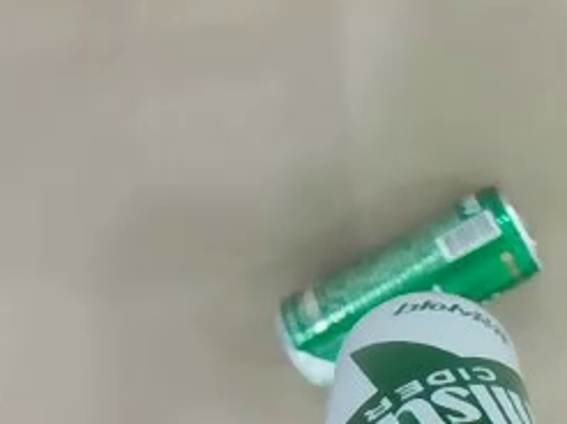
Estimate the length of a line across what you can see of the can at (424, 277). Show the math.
Physical size ≈ 13.6 cm
Opposite edges: (288, 355), (521, 223)
Size in the image = √((521 - 288)² + (355 - 223)²) = 268 px
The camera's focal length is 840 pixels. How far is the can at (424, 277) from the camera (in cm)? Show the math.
Distance from the camera = focal length × physical size / size in the image = 840 × 13.6 / 268 = 42.6 cm
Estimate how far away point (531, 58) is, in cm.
41.8
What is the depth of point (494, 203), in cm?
40.3
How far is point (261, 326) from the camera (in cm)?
44.8
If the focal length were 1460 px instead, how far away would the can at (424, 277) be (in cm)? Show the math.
Distance from the camera = focal length × physical size / size in the image = 1460 × 13.6 / 268 = 74.1 cm
